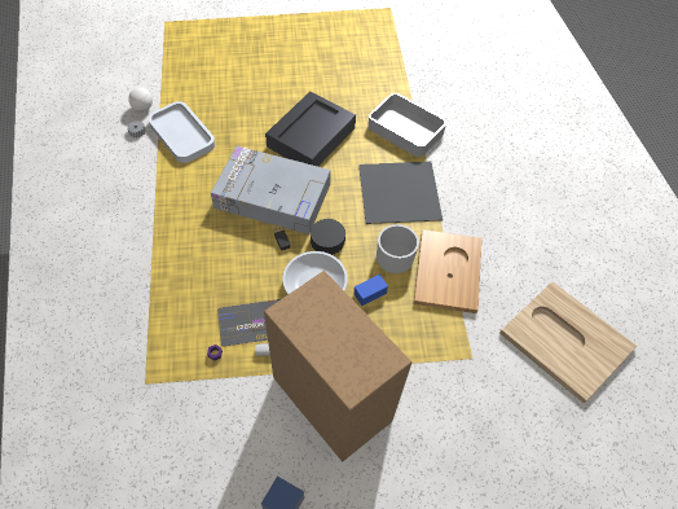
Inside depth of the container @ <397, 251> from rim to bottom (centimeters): 3.6 cm
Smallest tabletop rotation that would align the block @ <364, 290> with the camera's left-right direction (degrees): 31°
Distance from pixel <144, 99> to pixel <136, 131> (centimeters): 5.2 cm
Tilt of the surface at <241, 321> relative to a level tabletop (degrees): 0°
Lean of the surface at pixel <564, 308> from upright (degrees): 89°
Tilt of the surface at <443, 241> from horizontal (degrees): 1°
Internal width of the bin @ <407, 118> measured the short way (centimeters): 6.3 cm
